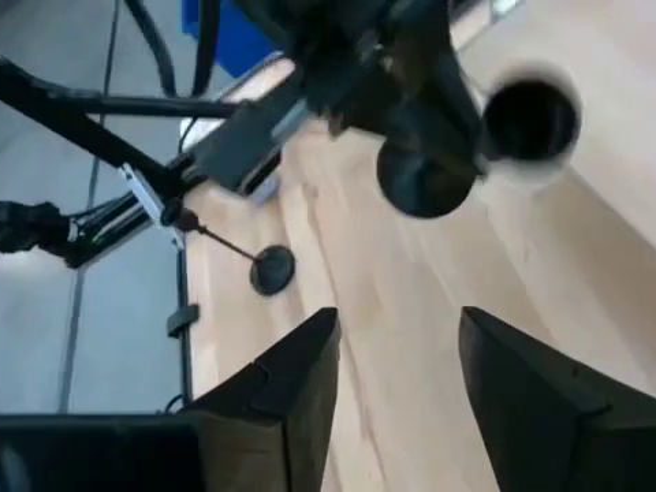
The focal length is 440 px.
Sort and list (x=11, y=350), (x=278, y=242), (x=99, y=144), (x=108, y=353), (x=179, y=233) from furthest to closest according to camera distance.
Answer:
(x=11, y=350)
(x=108, y=353)
(x=179, y=233)
(x=99, y=144)
(x=278, y=242)

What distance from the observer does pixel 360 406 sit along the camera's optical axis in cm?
44.2

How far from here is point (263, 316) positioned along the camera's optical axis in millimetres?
560

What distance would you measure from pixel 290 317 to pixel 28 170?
3.907 m

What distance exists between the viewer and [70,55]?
162.72 inches

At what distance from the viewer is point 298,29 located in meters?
0.178

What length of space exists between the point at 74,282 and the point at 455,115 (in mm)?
2806

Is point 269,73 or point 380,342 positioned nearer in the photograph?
point 380,342

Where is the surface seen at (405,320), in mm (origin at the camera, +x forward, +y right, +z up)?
(452, 80, -77)

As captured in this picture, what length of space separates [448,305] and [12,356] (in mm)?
2921

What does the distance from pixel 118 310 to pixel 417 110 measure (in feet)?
7.610

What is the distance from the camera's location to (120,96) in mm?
614

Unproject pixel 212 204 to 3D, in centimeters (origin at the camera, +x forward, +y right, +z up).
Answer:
(71.4, -18.2, 6.6)

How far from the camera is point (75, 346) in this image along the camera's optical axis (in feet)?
7.559

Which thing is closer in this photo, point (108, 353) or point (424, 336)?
point (424, 336)

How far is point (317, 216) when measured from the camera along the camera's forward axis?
577 mm

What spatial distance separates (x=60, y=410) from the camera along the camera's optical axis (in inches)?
83.66

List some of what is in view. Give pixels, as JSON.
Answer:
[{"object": "held holder", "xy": [427, 171]}]
